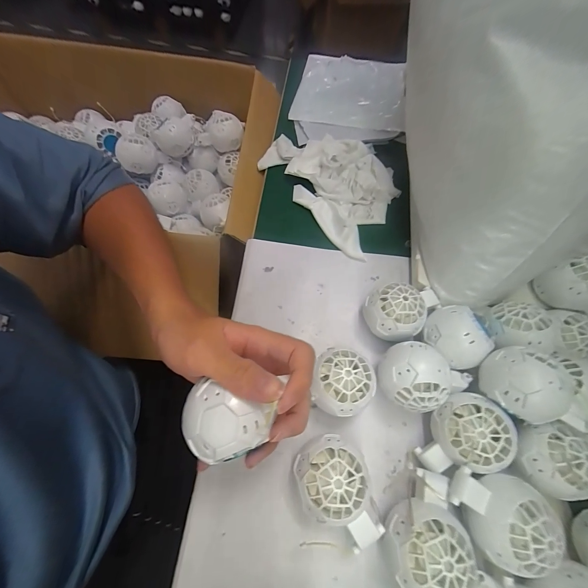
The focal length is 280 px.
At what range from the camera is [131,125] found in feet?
1.660

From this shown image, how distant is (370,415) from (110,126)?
0.604 metres

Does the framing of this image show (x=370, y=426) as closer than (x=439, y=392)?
No

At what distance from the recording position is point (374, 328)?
11.59 inches

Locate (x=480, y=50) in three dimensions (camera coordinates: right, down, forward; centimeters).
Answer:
(14.4, -18.7, 21.5)

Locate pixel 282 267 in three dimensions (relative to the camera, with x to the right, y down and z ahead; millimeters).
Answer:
(-15, -33, 354)

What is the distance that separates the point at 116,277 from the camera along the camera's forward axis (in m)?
0.367

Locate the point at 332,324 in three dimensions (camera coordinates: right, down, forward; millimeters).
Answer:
(44, 35, 325)

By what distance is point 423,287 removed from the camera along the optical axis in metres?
0.317

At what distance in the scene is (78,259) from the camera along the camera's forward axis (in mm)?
345

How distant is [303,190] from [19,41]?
0.614 metres

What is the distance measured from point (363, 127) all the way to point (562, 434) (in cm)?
46.3

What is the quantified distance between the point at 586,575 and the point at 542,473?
0.064 metres

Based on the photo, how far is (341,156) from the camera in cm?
40.2

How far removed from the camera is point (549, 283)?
0.298 metres

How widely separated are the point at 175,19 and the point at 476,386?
265.4 cm

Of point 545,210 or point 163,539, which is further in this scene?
point 163,539

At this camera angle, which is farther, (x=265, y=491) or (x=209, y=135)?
(x=209, y=135)

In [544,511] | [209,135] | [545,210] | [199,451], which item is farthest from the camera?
[209,135]

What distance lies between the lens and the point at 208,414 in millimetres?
171

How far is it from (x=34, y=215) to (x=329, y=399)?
0.287m

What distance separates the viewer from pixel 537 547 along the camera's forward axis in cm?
19.4

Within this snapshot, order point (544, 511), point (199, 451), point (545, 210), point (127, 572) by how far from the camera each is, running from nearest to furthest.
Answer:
1. point (199, 451)
2. point (544, 511)
3. point (545, 210)
4. point (127, 572)
